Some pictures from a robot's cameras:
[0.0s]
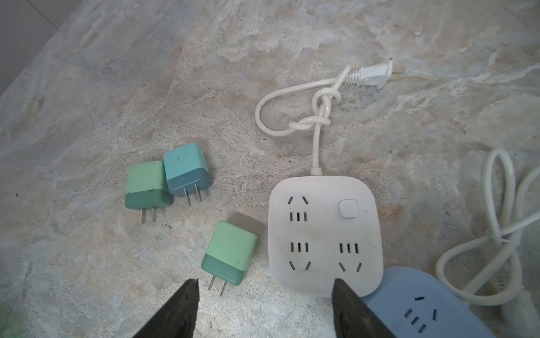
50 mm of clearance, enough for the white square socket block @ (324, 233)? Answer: no
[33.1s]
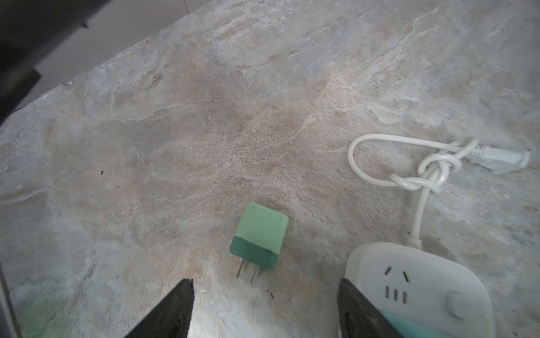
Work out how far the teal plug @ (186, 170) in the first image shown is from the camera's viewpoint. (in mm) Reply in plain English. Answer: Close to 201 mm.
